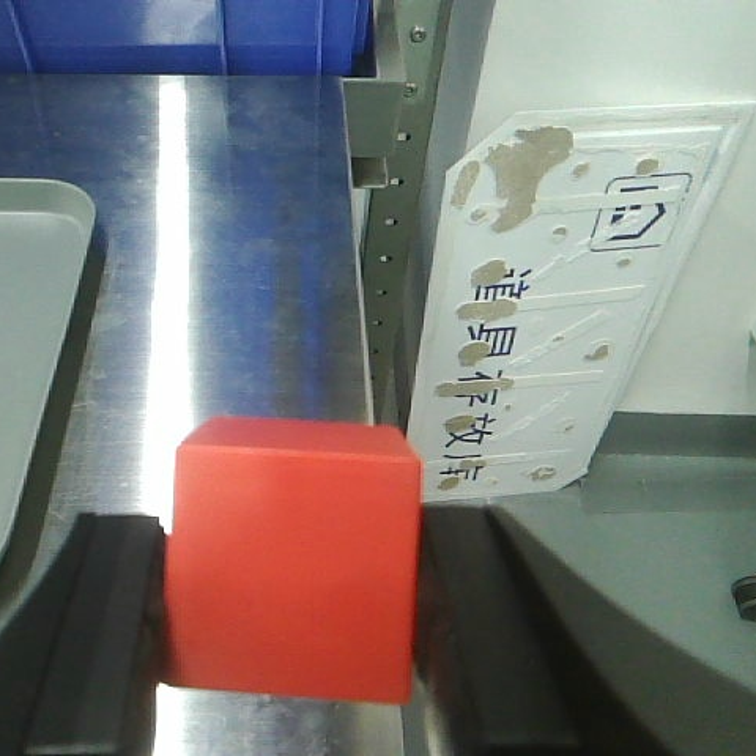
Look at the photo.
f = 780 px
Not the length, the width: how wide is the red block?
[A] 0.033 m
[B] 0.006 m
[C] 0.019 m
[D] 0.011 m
[A]
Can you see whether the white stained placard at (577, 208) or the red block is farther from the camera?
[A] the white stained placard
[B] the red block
[A]
